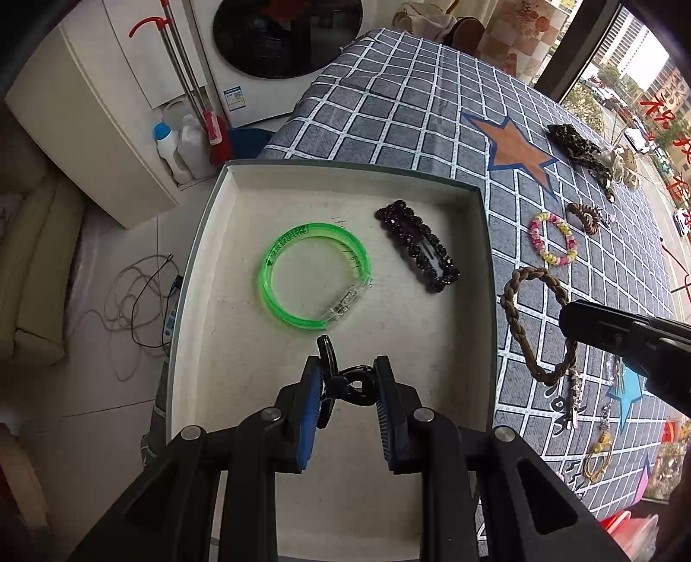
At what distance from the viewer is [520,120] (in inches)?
11.12

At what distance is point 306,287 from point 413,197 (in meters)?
0.12

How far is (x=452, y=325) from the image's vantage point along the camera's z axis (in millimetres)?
189

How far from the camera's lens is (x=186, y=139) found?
675 millimetres

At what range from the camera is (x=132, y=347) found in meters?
0.69

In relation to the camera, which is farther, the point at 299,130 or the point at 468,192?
the point at 299,130

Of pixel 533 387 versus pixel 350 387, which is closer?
pixel 350 387

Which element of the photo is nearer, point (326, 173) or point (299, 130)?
point (326, 173)

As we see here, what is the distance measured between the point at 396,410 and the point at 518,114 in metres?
0.46

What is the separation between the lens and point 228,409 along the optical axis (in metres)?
0.17

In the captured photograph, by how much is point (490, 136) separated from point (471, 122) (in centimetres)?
3.0

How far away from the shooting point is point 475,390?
0.543 feet

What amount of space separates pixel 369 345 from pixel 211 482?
0.455 feet

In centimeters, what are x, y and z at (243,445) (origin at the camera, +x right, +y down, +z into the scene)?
(-3.0, 4.3, 6.4)

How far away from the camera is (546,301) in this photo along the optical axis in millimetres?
204

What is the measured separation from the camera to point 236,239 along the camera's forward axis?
0.660 feet

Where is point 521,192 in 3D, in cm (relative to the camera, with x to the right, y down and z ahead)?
(19.5, -11.6, 23.7)
